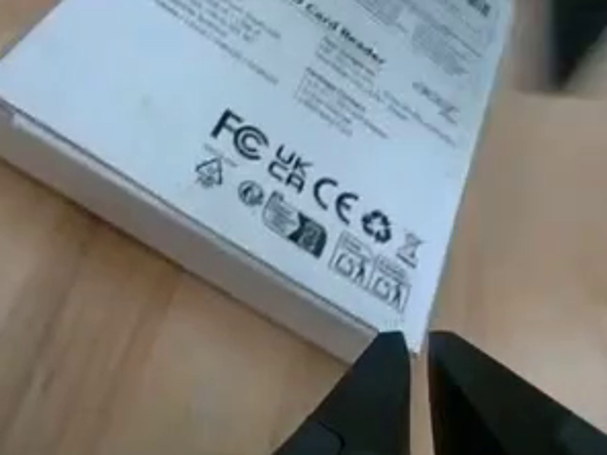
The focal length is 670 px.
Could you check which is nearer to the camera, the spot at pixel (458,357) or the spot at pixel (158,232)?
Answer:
the spot at pixel (458,357)
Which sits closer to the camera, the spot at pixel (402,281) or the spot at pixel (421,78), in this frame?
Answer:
the spot at pixel (402,281)
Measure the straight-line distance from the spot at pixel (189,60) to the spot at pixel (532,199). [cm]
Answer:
about 10.2 centimeters
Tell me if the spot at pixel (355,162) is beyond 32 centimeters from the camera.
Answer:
no
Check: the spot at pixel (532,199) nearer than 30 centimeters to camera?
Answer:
yes
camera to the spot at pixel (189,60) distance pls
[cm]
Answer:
about 12.5 centimeters
